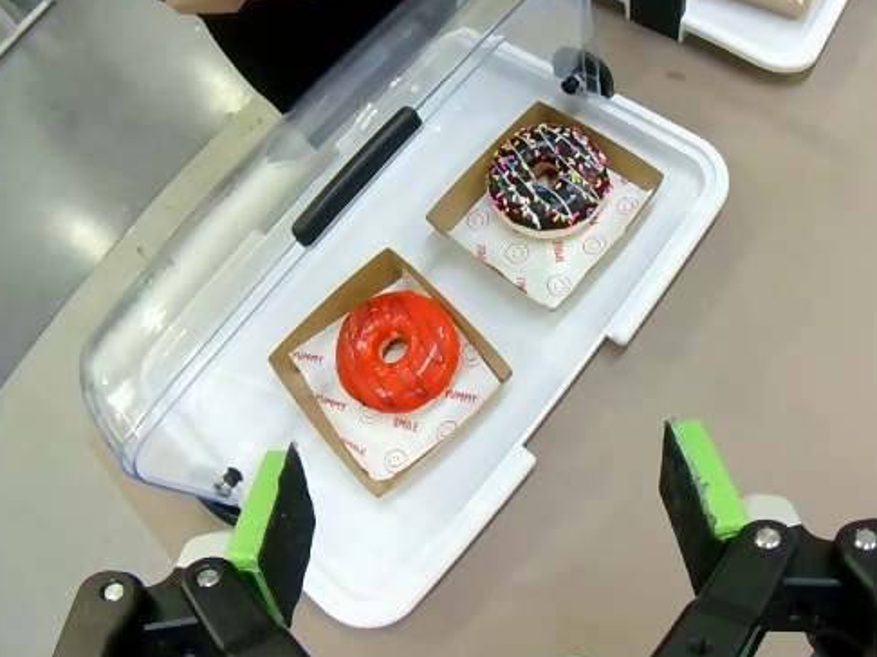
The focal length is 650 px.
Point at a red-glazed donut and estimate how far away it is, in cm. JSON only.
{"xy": [399, 385], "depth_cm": 44.9}
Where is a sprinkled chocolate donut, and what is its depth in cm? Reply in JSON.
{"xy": [547, 181], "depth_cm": 49.7}
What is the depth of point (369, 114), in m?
0.362
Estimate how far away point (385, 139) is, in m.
0.340
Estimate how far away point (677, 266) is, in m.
0.463
